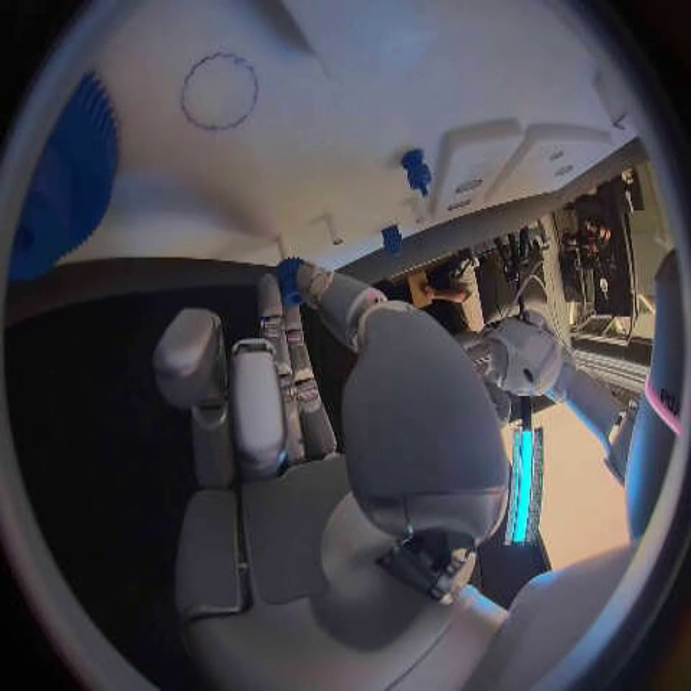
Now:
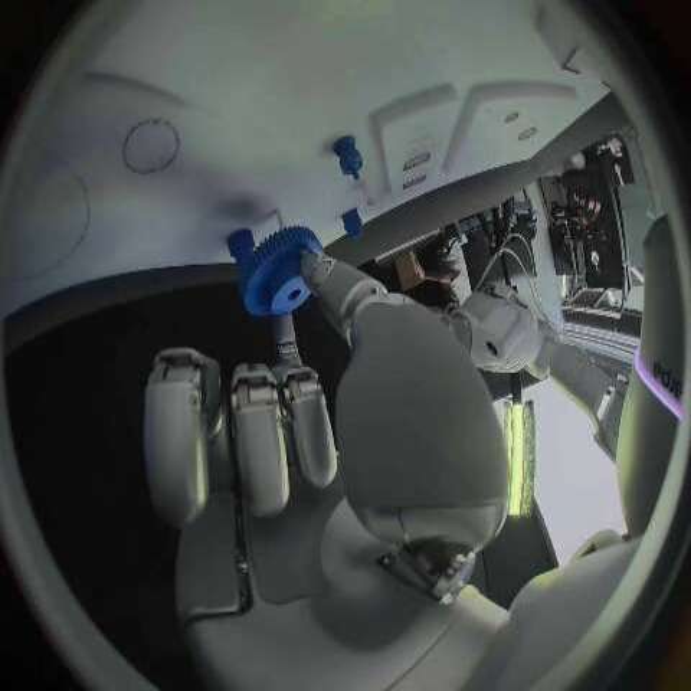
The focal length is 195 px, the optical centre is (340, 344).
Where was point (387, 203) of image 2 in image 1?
[426, 223]
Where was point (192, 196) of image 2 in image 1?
[248, 177]
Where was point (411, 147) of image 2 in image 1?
[470, 172]
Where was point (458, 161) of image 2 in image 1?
[501, 189]
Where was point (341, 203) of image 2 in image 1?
[387, 218]
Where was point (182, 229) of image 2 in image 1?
[225, 217]
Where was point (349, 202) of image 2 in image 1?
[395, 217]
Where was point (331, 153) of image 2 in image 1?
[399, 165]
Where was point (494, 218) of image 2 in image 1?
[510, 243]
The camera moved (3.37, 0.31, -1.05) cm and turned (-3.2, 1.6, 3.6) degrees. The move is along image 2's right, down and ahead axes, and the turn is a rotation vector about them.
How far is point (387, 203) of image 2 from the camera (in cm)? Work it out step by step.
Same point in image 1: (426, 223)
Lens distortion: too large to triangulate
Estimated depth: about 21.7 cm
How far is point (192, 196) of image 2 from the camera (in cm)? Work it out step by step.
Same point in image 1: (248, 177)
Lens distortion: too large to triangulate
Estimated depth: about 7.7 cm
